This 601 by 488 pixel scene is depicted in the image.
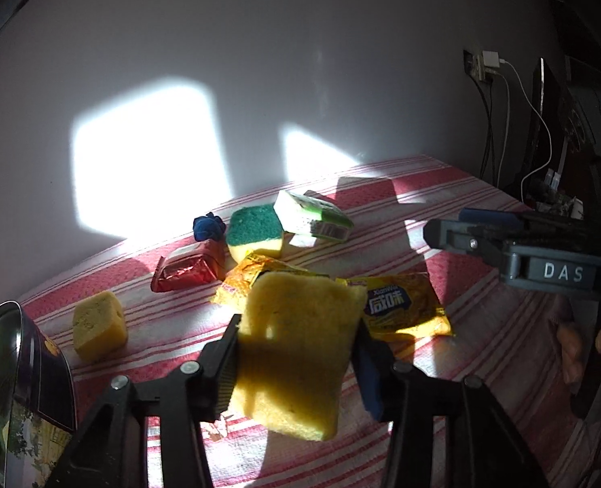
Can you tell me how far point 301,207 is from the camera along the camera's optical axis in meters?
0.217

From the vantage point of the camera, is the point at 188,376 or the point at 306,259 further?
the point at 306,259

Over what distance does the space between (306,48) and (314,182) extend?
228mm

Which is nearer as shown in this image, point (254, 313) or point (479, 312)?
point (254, 313)

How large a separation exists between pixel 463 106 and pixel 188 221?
2.374 feet

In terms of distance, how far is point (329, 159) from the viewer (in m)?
0.422

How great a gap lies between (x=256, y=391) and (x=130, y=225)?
0.349 metres

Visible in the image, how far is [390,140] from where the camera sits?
1.503 ft

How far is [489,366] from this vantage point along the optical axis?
121 mm

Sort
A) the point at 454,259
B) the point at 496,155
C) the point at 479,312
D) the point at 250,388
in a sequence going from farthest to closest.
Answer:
the point at 496,155 → the point at 454,259 → the point at 479,312 → the point at 250,388

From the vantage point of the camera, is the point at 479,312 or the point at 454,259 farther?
the point at 454,259

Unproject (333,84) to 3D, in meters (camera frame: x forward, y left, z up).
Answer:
(0.349, -0.056, 0.268)

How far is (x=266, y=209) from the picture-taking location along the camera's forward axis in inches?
10.21

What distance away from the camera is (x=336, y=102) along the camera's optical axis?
369 mm

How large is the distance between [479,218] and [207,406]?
217 millimetres

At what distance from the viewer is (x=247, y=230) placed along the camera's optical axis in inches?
9.18

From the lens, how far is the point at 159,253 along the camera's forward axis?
0.272 metres

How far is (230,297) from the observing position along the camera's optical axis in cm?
18.0

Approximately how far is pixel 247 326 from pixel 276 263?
0.104 meters

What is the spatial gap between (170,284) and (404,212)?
0.278 m

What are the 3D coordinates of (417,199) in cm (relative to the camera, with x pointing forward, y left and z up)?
(32.2, -16.8, 6.5)

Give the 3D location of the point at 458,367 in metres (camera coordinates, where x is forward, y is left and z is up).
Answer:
(0.128, -0.109, -0.082)

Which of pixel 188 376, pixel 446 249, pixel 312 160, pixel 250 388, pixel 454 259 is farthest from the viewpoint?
pixel 312 160
